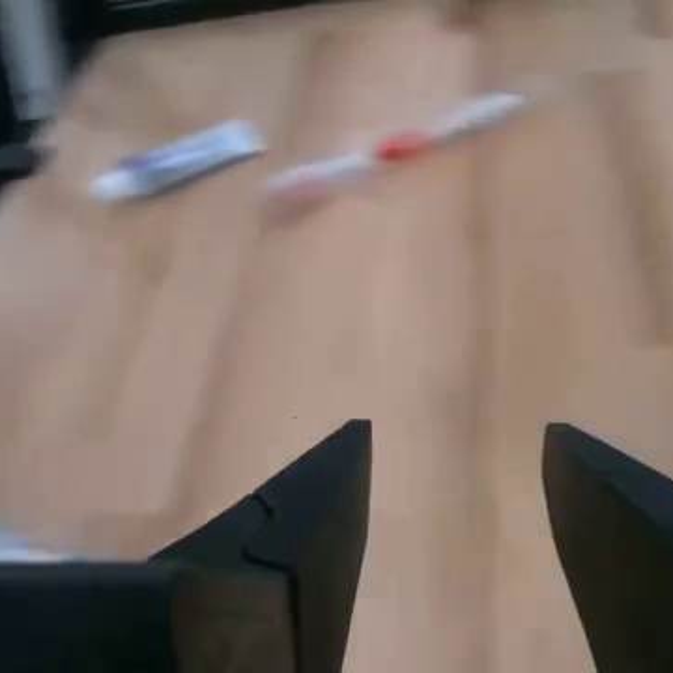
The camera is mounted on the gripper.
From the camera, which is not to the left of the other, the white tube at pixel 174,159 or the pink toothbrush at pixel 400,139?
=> The pink toothbrush.
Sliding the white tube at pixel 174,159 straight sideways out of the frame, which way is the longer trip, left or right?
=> Right.
